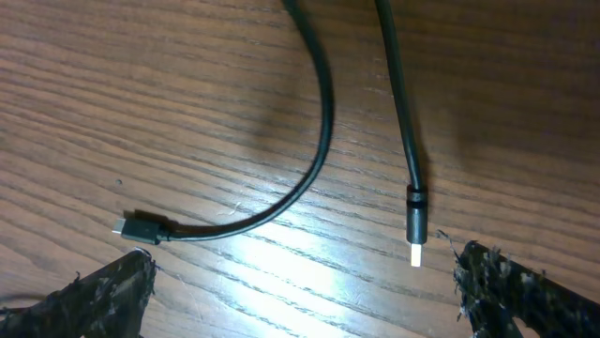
farther item, the spot at pixel (537, 253) vs the spot at pixel (126, 227) = spot at pixel (126, 227)
viewer distance to the spot at pixel (237, 314) (mm) = 168
the spot at pixel (473, 181) observed depth (mm) = 128
the spot at pixel (353, 38) z-depth (mm) = 124
the spot at pixel (17, 239)/the spot at pixel (117, 87) farther from lens = spot at pixel (17, 239)
distance the spot at pixel (17, 239) to the spot at pixel (473, 181) (mm) = 260
